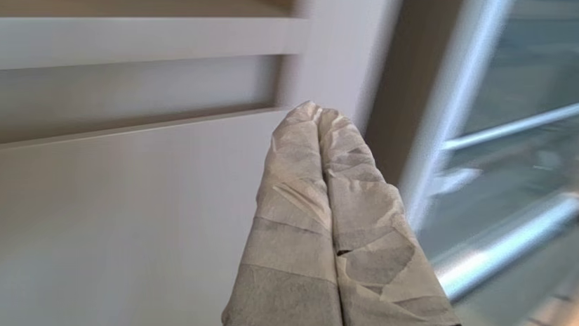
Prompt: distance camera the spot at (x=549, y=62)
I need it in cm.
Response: About 40.2 cm.

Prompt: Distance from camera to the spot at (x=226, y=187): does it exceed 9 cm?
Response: yes

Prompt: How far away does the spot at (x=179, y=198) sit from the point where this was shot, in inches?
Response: 8.4 in or so.

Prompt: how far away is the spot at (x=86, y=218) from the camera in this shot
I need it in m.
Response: The depth is 0.188 m.

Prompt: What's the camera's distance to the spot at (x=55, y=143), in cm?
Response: About 16.4 cm.

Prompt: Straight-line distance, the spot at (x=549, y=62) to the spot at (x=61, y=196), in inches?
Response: Around 15.8 in, point to point.

